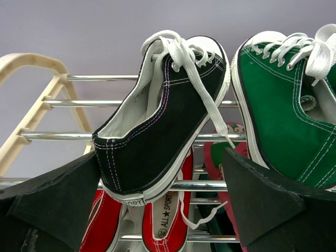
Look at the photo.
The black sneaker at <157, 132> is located 0.7 inches from the end effector's fingertips.
